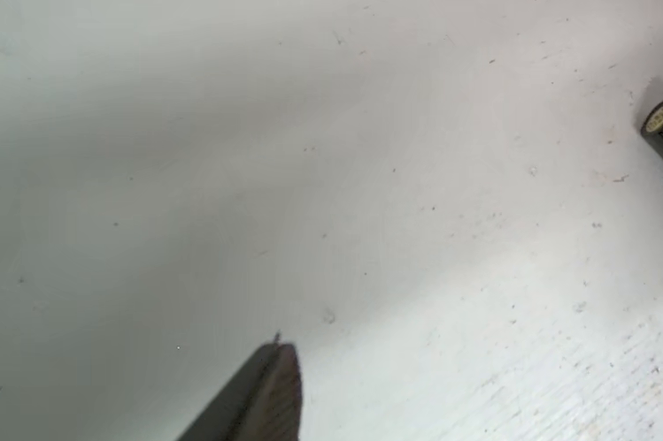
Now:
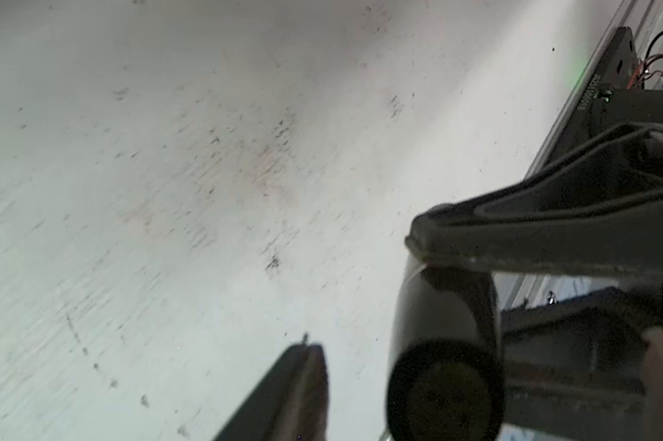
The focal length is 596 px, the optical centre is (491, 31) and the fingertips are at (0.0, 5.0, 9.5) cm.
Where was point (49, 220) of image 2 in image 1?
[524, 411]
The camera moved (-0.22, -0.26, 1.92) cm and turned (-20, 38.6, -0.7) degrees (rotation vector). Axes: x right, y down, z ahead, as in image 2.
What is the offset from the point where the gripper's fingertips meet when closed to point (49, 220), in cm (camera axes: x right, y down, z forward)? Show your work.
Same point in image 1: (524, 411)
Lens distortion: small
Corrected for the turn = (524, 411) rotated by (20, -38.6, 0.7) degrees = (91, 202)
Shift in x = 91 − 49 = 42 px
Pixels from centre = 91 − 491 = -400 px
Depth = (focal length × move right − pixels from centre × move ahead) / shift = (596 × (-0.22) − (-400) × 1.92) / 42 = (-131.12 − (-768)) / 42 = 636.88 / 42 = 15.2 cm
Right of the camera ≈ -11.3 cm
Down from the camera ≈ 4.5 cm
From the fingertips = (right, down, depth) − fingertips = (-11.3, 4.5, 15.2) − (0.0, 5.0, 9.5) = (-11.3, -0.5, 5.7) cm
Would the fingertips close on that exact spot? no
